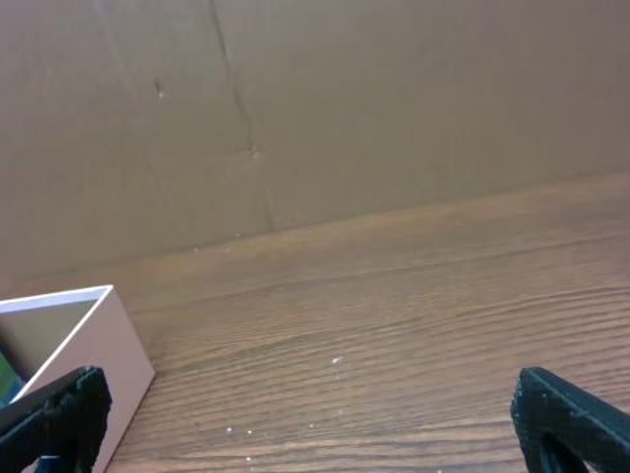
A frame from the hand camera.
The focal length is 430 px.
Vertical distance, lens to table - 26.0cm.
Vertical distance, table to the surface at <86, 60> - 28.9cm.
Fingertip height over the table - 19.0cm.
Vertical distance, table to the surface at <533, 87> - 13.9cm.
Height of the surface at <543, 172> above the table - 2.3cm.
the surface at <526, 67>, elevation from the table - 16.5cm.
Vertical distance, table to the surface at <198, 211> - 5.6cm.
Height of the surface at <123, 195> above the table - 10.3cm.
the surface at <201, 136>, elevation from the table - 16.3cm.
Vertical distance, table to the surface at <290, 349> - 0.0cm.
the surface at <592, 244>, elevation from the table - 0.0cm.
